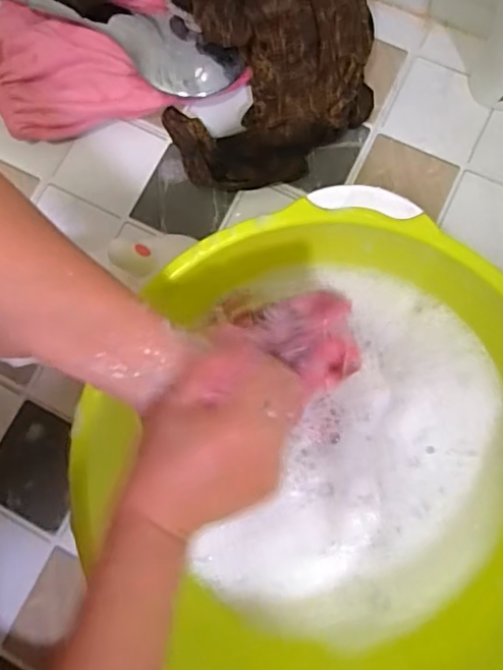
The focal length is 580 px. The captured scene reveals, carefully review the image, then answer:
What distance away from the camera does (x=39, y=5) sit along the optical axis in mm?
631

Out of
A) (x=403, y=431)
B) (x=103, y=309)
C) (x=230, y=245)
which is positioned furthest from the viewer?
(x=403, y=431)

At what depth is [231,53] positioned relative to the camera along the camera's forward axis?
1.921ft

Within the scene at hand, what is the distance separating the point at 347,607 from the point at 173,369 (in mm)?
270

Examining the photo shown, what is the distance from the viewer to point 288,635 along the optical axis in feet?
1.66

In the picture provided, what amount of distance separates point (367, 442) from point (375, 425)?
0.64 inches

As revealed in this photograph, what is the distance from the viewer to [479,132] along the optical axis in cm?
56.3

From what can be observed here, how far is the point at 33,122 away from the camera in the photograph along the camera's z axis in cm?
61.4

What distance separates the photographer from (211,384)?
0.36m

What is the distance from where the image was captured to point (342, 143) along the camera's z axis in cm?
59.0

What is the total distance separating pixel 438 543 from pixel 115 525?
0.939 ft

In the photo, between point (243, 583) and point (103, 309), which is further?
point (243, 583)

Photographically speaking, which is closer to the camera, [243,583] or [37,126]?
[243,583]

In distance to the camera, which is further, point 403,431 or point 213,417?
point 403,431

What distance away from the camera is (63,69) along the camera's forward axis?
0.61 m

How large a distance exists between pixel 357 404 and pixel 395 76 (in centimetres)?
34.8

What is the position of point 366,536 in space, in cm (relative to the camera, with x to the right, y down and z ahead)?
(10.0, 16.5, 52.0)

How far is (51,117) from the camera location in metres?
0.61

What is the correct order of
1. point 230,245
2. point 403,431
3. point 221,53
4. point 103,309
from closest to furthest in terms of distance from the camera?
point 103,309
point 230,245
point 403,431
point 221,53

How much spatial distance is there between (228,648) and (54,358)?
26.6cm

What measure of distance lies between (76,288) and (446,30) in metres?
0.49

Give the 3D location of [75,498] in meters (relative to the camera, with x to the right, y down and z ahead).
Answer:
(-0.120, 0.109, 0.450)

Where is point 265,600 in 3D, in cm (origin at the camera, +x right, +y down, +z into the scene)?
(1.5, 21.0, 51.9)
